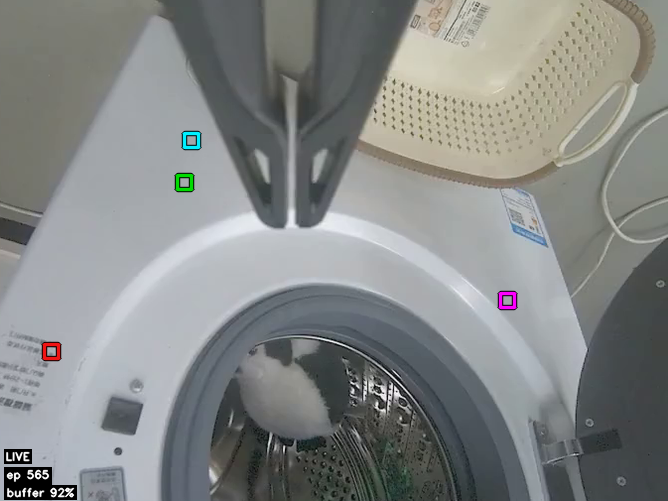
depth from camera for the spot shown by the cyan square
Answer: 0.464 metres
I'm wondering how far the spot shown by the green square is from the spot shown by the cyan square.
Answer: 0.058 metres
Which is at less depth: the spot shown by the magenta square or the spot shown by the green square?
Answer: The spot shown by the green square
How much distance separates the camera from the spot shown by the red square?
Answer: 0.299 metres
